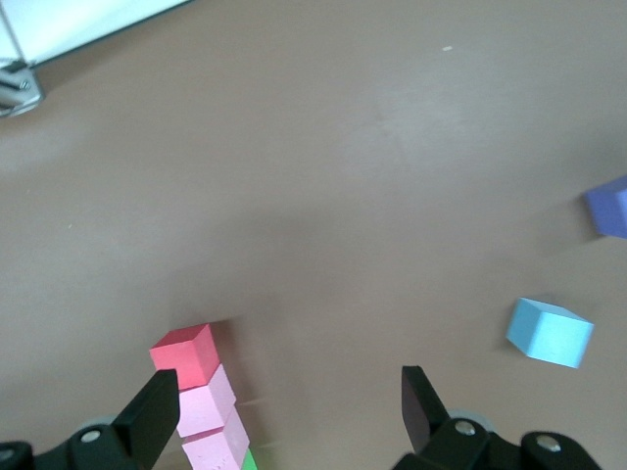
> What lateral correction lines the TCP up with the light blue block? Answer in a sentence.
The TCP must translate sideways to align with the light blue block, by 0.294 meters to the right.
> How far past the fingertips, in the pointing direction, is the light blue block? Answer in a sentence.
Projected onto the approach axis, the distance from the fingertips to the light blue block comes to 0.276 meters.
